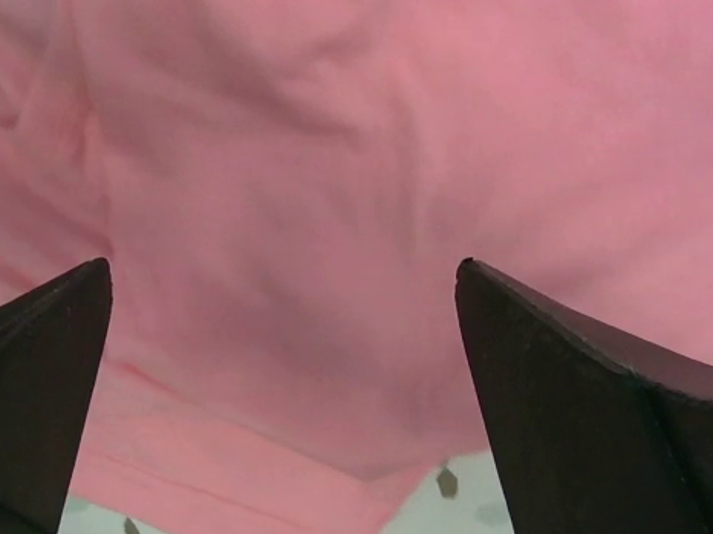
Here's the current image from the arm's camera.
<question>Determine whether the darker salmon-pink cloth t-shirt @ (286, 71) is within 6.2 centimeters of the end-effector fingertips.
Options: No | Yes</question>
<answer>No</answer>
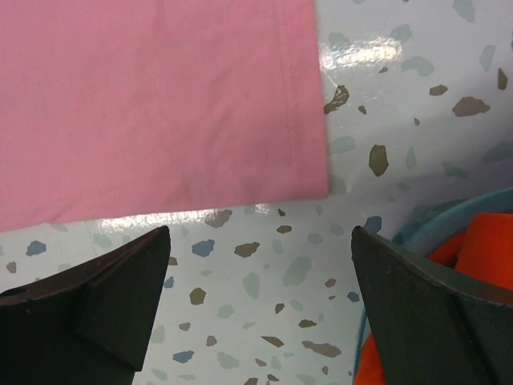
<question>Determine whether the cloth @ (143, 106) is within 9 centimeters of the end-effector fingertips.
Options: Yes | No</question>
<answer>No</answer>
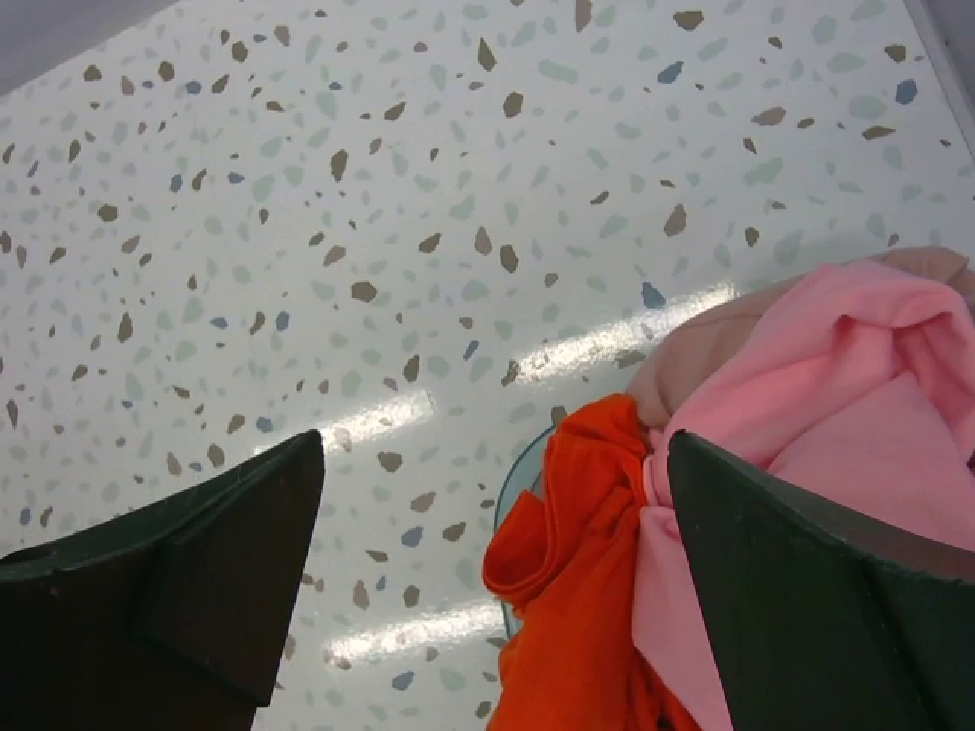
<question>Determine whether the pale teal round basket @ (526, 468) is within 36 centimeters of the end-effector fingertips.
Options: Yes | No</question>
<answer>Yes</answer>
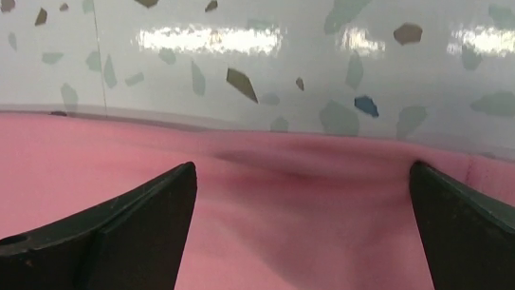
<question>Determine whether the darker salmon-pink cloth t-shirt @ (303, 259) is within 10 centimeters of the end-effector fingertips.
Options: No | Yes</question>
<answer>Yes</answer>
